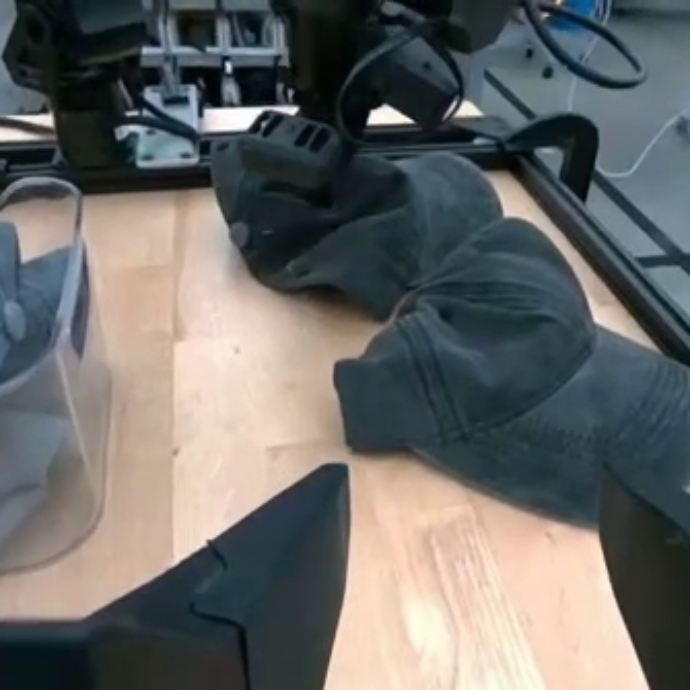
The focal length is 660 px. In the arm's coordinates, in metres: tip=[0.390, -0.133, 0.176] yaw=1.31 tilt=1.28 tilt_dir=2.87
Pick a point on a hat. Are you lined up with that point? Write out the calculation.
Hat: pixel (353, 244)
Spot straight below the gripper: below the image
Gap right in the image ~ -0.042 m
Gap up in the image ~ 0.320 m
Image right, in the arm's axes = (cos(yaw), sin(yaw)) = (cos(1.31), sin(1.31)) = (0.258, 0.966)
Image up, in the arm's axes = (-sin(yaw), cos(yaw)) = (-0.966, 0.258)
Move = gap right * image right + gap up * image up = -0.042 * (0.258, 0.966) + 0.320 * (-0.966, 0.258) = (-0.320, 0.042) m
Target = tip + move = (0.390, -0.133) + (-0.320, 0.042) = (0.070, -0.091) m
Length of the move = sqrt((-0.320)**2 + 0.042**2) = 0.323 m
Lined up (within 0.02 m)? 0.323 >= 0.02, so no
